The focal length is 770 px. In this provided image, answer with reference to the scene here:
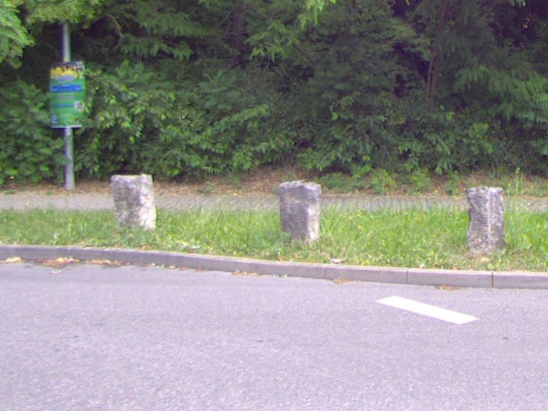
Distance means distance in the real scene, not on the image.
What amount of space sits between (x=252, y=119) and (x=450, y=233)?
544cm

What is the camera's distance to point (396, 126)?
13.5 meters

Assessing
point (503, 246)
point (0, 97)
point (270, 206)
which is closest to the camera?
point (503, 246)

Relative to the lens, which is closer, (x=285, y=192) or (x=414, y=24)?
(x=285, y=192)

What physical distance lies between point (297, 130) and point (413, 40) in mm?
3460

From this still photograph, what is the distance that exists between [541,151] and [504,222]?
5.82 metres

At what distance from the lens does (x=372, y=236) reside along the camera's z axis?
7761 mm

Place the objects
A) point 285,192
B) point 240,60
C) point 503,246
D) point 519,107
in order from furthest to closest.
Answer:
point 240,60, point 519,107, point 285,192, point 503,246

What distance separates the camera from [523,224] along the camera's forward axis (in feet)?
25.5

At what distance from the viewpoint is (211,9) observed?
15448mm

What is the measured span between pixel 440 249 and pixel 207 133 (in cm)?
630

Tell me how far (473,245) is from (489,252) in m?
0.25

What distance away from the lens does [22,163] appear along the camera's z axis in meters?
12.8

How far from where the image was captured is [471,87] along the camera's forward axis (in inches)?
523

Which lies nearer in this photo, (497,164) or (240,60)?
(497,164)

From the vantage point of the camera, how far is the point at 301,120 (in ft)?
44.9

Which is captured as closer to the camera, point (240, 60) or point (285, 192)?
point (285, 192)

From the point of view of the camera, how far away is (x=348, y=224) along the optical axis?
820cm

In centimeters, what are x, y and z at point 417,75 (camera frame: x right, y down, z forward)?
(310, -267, 1611)

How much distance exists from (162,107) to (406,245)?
19.9 ft

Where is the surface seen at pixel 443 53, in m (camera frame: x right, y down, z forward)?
(2.95, -2.53, 12.93)

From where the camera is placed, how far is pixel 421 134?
13259 millimetres

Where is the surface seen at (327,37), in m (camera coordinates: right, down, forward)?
(1.16, -3.46, 16.26)
